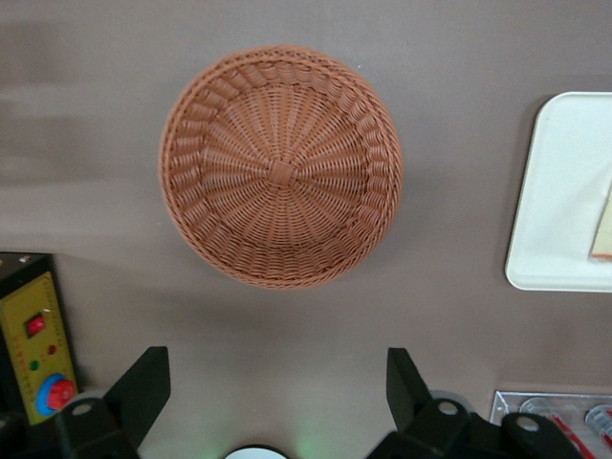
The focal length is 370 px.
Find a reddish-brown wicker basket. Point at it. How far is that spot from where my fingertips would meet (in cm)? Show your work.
Where the fingertips would meet: pixel (281, 353), depth ≈ 16.3 cm
Reddish-brown wicker basket: pixel (281, 166), depth ≈ 48.0 cm
Ahead = object depth - fingertip depth = 48.0 - 16.3 = 31.7 cm
Right of the fingertips ≈ -2.3 cm
Down from the fingertips ≈ -14.0 cm
Distance = √(ahead² + right² + down²) = √(31.7² + (-2.3)² + (-14.0)²) = 34.7 cm
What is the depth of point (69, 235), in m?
0.54
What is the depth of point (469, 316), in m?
0.56
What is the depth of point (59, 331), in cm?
56.8
